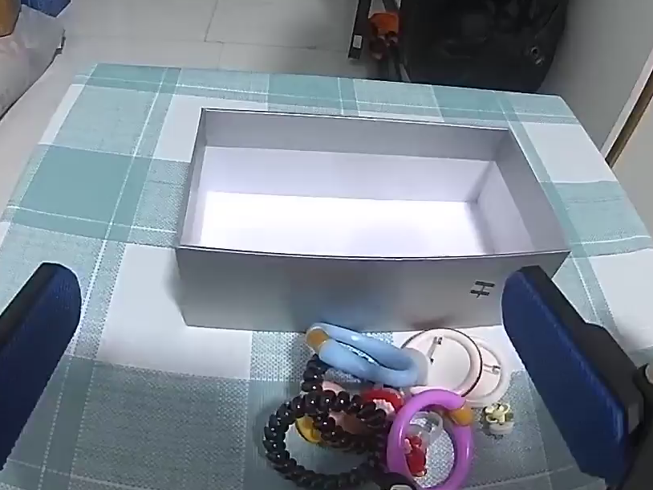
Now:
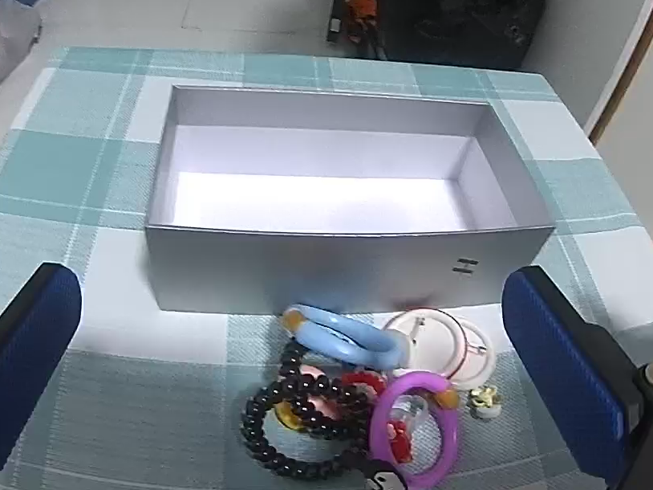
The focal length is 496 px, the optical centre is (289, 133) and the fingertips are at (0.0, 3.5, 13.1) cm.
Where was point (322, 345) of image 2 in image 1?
[344, 362]
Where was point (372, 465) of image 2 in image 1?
[388, 478]
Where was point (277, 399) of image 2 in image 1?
[299, 413]
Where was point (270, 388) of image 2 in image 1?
[293, 403]
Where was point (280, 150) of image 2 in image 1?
[305, 172]
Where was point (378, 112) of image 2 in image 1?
[400, 136]
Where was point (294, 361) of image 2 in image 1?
[316, 377]
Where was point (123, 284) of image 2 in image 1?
[151, 300]
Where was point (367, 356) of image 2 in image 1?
[386, 374]
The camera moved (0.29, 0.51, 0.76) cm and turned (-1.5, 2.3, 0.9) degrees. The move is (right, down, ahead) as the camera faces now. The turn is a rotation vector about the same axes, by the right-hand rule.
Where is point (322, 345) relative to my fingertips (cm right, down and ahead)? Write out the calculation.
Same point in image 1: (344, 362)
Lens distortion: too large to triangulate
Estimated depth ≈ 17.1 cm
Right of the camera ≈ 1.2 cm
Down from the camera ≈ 7.8 cm
From the fingertips = (right, down, depth) − fingertips = (1.2, 7.8, 17.1) − (0.0, 3.5, 13.1) = (1.2, 4.3, 4.0) cm
Between the fingers? no
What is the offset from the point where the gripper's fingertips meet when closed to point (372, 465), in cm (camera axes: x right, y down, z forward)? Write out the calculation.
Same point in image 1: (388, 478)
Lens distortion: too large to triangulate
Estimated depth ≈ 15.3 cm
Right of the camera ≈ 3.1 cm
Down from the camera ≈ 12.4 cm
From the fingertips = (right, down, depth) − fingertips = (3.1, 12.4, 15.3) − (0.0, 3.5, 13.1) = (3.1, 8.9, 2.2) cm
Between the fingers? no
